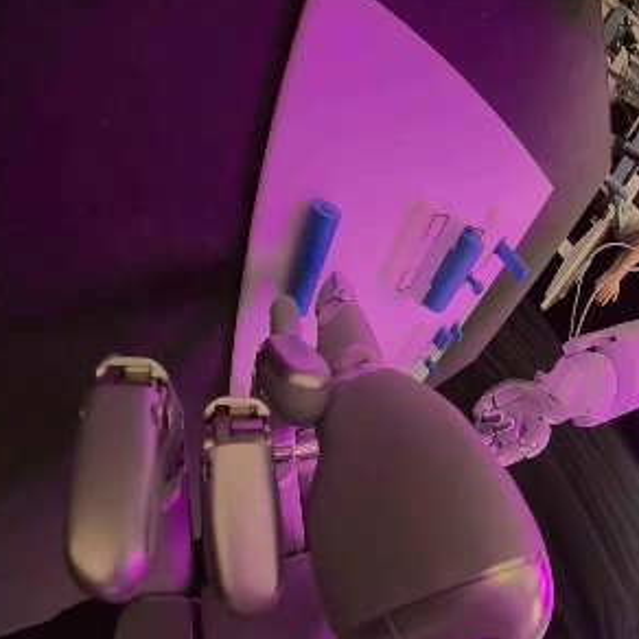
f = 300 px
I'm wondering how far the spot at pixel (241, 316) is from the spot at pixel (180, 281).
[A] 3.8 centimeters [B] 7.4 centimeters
[A]
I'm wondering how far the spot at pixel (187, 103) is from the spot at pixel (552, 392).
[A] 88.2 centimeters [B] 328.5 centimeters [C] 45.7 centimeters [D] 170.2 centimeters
[C]
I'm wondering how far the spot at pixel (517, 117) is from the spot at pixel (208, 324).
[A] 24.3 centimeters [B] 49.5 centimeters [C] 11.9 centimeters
[A]
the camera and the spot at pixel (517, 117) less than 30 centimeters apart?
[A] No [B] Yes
[B]
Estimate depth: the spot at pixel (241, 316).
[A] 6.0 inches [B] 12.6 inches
[A]
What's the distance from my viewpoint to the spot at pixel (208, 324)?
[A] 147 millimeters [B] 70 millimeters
[A]
